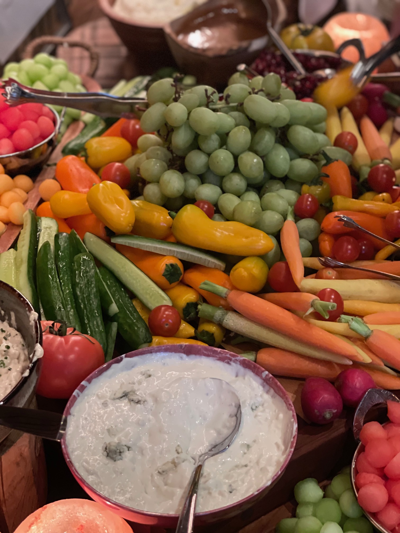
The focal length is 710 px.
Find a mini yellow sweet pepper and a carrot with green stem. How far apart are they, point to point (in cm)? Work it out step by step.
Mini yellow sweet pepper: pixel (111, 206), depth ≈ 57.1 cm
Carrot with green stem: pixel (281, 321), depth ≈ 53.3 cm
Difference across the image ≈ 16.1 cm
Depth difference = 57.1 - 53.3 = 3.8 cm
Distance = √(difference across the image² + depth difference²) = √(16.1² + 3.8²) = 16.5 cm
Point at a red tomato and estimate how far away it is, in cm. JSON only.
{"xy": [66, 359], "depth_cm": 48.6}
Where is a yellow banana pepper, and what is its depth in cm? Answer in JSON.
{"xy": [218, 234], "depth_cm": 56.7}
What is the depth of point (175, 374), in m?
0.478
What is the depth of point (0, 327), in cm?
46.4
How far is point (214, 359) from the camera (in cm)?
48.8
